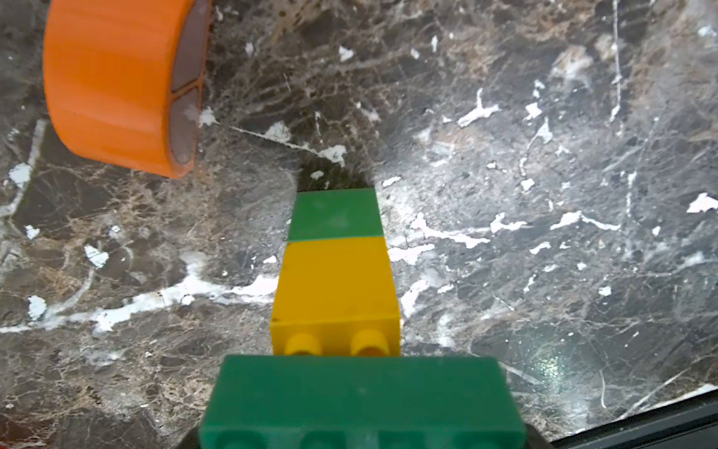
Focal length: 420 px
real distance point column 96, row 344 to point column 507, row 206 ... 192 millimeters
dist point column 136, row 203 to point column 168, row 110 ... 62 millimeters
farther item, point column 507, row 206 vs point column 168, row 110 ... point column 507, row 206
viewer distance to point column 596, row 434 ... 241 millimeters
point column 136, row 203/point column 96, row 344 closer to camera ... point column 136, row 203
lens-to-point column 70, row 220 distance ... 168 millimeters
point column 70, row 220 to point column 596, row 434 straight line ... 283 millimeters
